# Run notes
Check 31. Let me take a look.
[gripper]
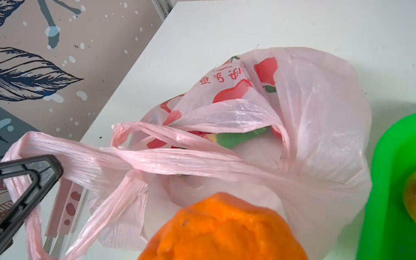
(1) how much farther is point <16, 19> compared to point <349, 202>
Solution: approximately 0.305 meters
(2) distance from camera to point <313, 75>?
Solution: approximately 0.234 meters
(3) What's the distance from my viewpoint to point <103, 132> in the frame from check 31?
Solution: approximately 0.522 meters
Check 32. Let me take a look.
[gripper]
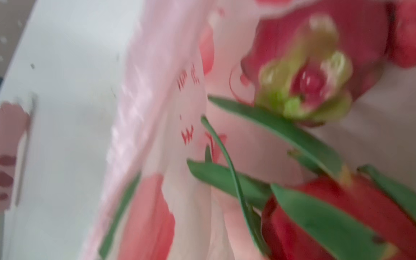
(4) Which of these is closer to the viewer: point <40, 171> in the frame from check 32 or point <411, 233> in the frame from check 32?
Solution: point <411, 233> in the frame from check 32
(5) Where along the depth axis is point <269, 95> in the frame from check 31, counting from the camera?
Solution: approximately 0.296 meters
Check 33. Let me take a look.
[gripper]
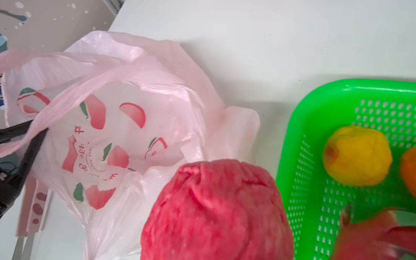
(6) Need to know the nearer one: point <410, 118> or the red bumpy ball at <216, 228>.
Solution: the red bumpy ball at <216, 228>
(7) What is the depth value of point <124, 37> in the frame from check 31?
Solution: approximately 0.665 meters
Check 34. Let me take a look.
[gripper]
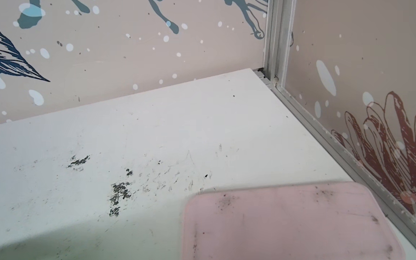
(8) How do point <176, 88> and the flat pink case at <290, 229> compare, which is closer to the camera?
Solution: the flat pink case at <290, 229>
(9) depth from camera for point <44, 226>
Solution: approximately 0.284 meters
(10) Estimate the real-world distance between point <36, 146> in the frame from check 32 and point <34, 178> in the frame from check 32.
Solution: approximately 0.039 meters
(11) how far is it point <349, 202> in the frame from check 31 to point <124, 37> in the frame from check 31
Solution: approximately 0.653 meters
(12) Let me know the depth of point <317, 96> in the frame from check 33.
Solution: approximately 0.272 meters
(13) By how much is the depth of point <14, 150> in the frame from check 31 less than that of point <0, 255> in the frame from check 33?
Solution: 0.287 meters
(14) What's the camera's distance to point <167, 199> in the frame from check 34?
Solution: approximately 0.297 meters
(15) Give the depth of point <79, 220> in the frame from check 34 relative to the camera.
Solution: approximately 0.287 meters
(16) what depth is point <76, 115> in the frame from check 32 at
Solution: approximately 0.314 meters
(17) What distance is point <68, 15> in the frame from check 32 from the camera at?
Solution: approximately 0.353 meters
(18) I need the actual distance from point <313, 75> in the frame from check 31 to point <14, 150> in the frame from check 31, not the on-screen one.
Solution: approximately 0.249 meters
